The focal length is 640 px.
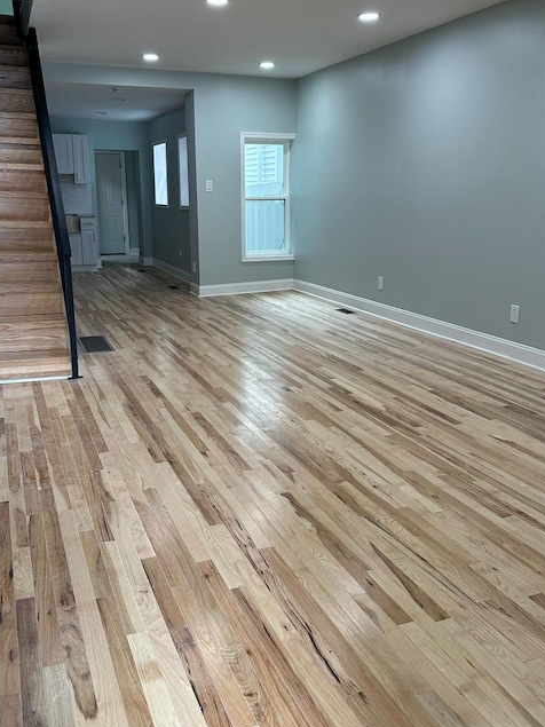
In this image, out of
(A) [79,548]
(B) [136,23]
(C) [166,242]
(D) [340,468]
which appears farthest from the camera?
(C) [166,242]

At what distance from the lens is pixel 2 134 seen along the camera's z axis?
5523 mm

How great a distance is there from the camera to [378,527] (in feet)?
8.18

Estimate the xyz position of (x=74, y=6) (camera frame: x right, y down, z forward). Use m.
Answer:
(-1.43, -2.58, 4.46)

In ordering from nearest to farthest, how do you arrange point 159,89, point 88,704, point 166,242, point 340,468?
point 88,704 → point 340,468 → point 159,89 → point 166,242

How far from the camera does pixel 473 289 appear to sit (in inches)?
202

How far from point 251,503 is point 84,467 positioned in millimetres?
850

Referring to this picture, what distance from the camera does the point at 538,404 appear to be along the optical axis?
3.86 m

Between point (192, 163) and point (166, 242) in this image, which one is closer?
point (192, 163)

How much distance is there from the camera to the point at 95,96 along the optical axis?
7.69m

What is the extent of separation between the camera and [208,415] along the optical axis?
3693mm

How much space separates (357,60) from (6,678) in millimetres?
6197

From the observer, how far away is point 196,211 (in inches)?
294

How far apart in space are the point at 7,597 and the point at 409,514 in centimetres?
148

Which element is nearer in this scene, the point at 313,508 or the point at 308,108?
the point at 313,508

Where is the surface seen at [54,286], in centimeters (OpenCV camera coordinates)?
(-166, -59, 483)

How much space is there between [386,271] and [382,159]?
3.54 feet

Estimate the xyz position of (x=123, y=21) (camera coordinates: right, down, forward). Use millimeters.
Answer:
(-1166, -2671, 4832)

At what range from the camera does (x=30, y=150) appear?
5504 millimetres

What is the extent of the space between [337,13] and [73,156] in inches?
254

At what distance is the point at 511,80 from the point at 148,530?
4005 mm

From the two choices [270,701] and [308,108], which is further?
[308,108]

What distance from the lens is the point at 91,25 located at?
4.99 m
